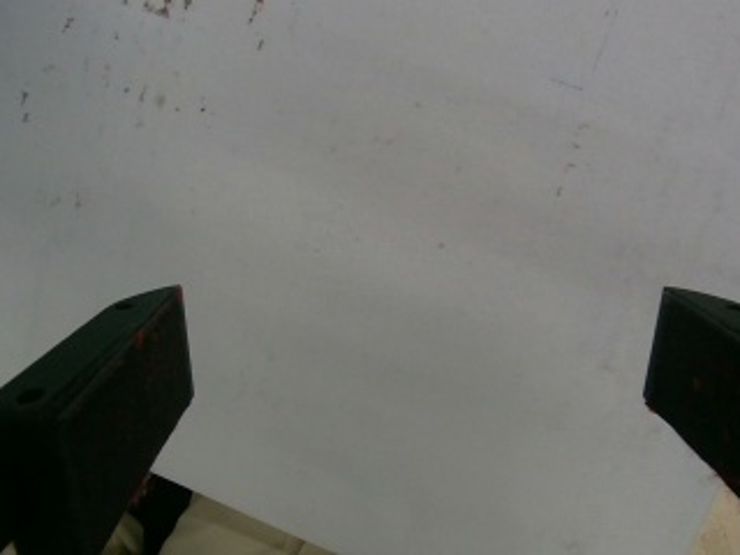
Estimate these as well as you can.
Please tell me the depth of the bare stained sheet @ x=401, y=174 as seen from the camera. [centimetres] Answer in a sentence.

The camera is 24.8 centimetres from the bare stained sheet @ x=401, y=174.

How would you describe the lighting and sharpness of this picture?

Dim and slightly soft

Estimate the distance from the camera to the spot at x=570, y=179. [centimetres] Tell me briefly.

23.6 centimetres, roughly.

Give an estimate of the distance between the bare stained sheet @ x=401, y=174 and the spot at x=664, y=146. [centimetres] Tell me briefly.

~12.1 centimetres

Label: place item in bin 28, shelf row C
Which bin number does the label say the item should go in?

Bin 28

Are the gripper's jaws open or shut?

Wide open

What depth would a depth sensor at the camera report for the spot at x=523, y=193? [centimetres] Answer in a sentence.

The depth is 24.0 centimetres.

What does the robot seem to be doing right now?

It seems to be hovering over a surface with nothing in its grip.

